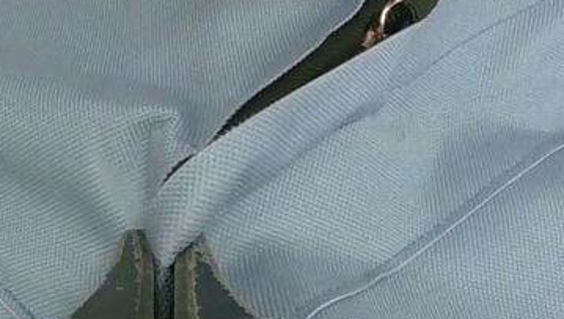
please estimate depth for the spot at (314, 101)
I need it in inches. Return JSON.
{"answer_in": 6.5}
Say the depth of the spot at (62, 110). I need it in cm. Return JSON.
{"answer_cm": 15.0}
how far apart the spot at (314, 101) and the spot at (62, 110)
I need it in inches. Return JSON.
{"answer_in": 2.3}
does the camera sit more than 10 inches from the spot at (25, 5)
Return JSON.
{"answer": false}
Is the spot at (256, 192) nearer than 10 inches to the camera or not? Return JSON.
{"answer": true}
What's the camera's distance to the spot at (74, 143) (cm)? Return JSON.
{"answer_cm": 14.7}
